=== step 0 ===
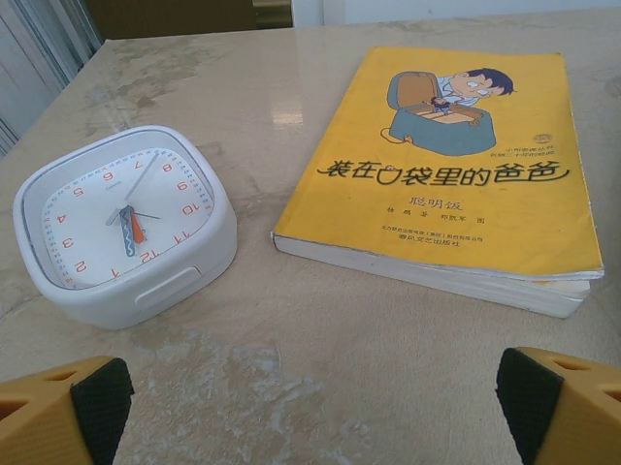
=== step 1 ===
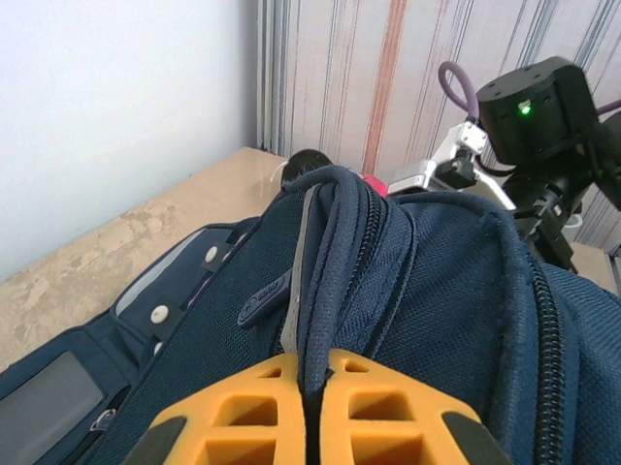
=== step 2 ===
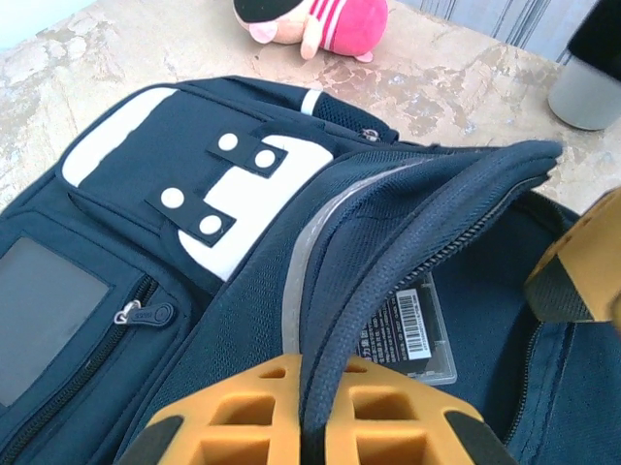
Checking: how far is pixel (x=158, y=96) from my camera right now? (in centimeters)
Approximately 30cm.
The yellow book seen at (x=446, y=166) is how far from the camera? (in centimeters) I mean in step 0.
Looks like 21cm.
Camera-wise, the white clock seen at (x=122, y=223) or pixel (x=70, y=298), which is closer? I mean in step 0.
Pixel (x=70, y=298).
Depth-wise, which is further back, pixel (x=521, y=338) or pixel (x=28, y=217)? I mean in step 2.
Pixel (x=28, y=217) is further.
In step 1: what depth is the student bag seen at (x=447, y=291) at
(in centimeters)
Close to 11cm.
